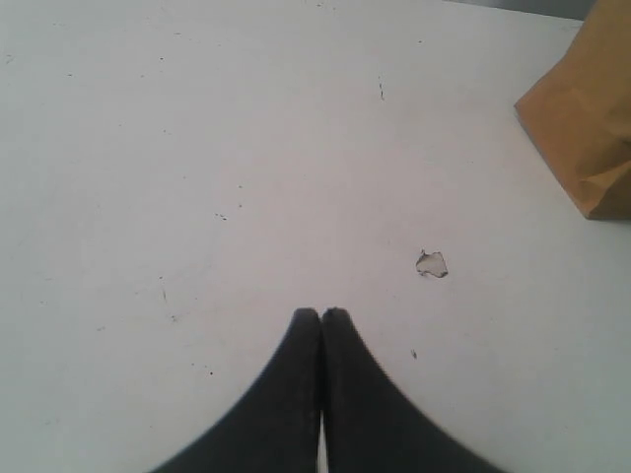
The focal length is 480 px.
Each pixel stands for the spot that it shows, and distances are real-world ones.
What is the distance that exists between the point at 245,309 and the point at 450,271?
133mm

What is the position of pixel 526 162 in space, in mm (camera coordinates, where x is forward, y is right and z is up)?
(413, 180, 44)

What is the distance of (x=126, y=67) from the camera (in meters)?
0.44

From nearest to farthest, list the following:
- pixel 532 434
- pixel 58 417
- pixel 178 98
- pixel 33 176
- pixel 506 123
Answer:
pixel 58 417 → pixel 532 434 → pixel 33 176 → pixel 178 98 → pixel 506 123

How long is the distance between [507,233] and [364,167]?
0.377 feet

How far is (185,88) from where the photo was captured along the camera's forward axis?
427 millimetres

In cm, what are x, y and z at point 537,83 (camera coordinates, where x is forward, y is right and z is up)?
(43.1, 19.7, 11.6)

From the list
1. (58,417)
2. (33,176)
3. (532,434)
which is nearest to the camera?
(58,417)

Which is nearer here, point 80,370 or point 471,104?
point 80,370

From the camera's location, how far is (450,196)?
14.48 inches

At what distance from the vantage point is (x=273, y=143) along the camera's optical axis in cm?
38.6

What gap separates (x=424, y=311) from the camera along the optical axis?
0.29m

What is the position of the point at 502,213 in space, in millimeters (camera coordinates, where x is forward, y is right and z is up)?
(362, 140, 1)

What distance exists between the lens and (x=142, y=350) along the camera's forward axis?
24.8 centimetres

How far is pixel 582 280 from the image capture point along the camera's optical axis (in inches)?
12.75

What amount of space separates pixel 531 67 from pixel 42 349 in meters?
0.53

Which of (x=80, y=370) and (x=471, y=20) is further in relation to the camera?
(x=471, y=20)

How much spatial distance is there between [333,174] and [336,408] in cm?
29.8

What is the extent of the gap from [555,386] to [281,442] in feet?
0.81

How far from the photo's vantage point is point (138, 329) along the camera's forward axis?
25.5 centimetres

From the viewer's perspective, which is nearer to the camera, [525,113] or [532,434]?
[532,434]

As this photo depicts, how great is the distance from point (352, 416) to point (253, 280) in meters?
0.22

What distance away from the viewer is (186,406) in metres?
0.23
